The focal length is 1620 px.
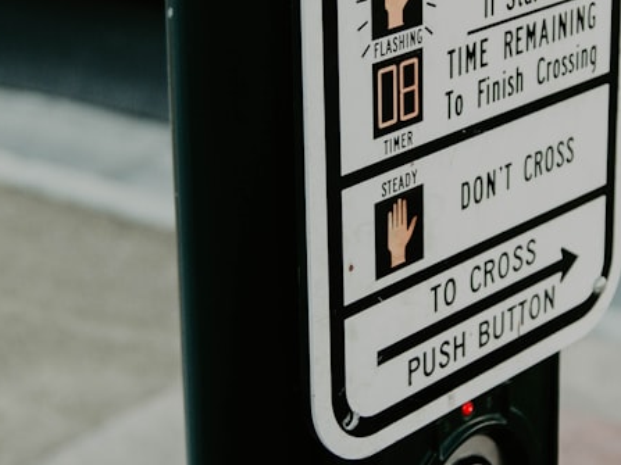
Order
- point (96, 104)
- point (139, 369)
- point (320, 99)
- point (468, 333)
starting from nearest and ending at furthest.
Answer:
point (320, 99) < point (468, 333) < point (139, 369) < point (96, 104)

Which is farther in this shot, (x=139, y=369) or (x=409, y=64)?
(x=139, y=369)

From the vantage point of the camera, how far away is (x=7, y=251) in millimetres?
5272

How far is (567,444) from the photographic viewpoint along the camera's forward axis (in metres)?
4.03

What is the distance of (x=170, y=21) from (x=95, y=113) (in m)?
5.17

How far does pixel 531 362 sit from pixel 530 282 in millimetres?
84

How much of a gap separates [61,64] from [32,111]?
61 cm

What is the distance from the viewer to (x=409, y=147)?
1.44 m

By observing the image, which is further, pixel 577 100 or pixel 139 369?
pixel 139 369

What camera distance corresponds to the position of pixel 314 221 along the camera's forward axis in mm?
1380

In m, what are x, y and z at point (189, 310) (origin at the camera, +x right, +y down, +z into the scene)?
(-0.11, 0.07, 1.51)

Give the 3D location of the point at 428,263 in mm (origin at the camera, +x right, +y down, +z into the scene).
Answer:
(111, 29, 1513)

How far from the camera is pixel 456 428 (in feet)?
5.23

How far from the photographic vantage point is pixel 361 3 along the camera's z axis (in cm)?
134

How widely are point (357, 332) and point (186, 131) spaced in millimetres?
236

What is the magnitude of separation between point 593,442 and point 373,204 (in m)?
2.74

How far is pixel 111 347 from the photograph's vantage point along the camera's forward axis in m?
4.64

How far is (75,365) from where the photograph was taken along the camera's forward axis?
4.54 meters

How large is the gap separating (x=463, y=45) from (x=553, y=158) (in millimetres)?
216

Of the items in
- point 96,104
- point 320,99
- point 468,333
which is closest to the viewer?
point 320,99

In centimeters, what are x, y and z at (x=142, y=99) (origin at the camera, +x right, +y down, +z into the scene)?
(-69, -55, 668)

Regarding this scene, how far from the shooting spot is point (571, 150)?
164cm
